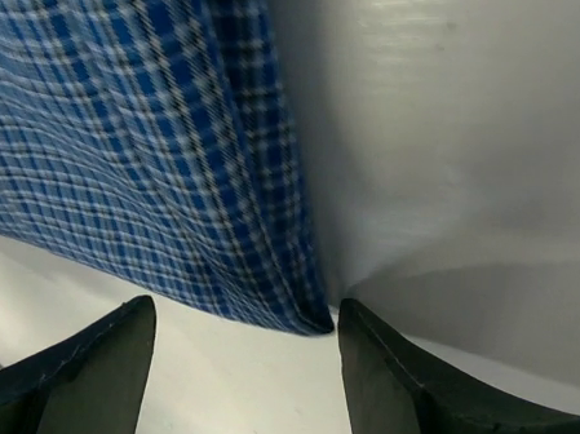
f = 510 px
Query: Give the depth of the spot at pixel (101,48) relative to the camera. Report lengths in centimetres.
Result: Estimated at 9.4 cm.
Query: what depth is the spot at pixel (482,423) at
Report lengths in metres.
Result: The camera is 0.059 m from the spot at pixel (482,423).
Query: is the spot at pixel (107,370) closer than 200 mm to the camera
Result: yes
